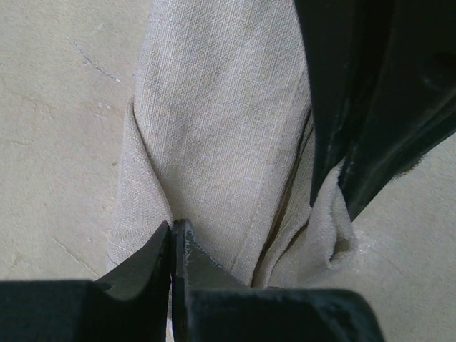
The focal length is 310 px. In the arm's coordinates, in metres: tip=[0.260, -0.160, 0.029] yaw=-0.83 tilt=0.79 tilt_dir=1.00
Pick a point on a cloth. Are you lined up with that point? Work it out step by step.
Cloth: at (217, 159)
Going straight down, the gripper lands at: (184, 221)
Gap right in the picture ≈ 0.017 m
Gap up in the picture ≈ 0.033 m
Picture right, in the arm's axes = (cos(yaw), sin(yaw)) = (cos(-0.83), sin(-0.83)) = (0.675, -0.738)
Picture up, in the arm's axes = (-sin(yaw), cos(yaw)) = (0.738, 0.675)
Move = gap right × picture right + gap up × picture up = 0.017 × (0.675, -0.738) + 0.033 × (0.738, 0.675) = (0.036, 0.010) m
Target = tip + move = (0.260, -0.160) + (0.036, 0.010) = (0.296, -0.150) m
Distance to move = √(0.036² + 0.010²) = 0.037 m
Lined up (within 0.02 m)? 0.037 ≥ 0.02, so no
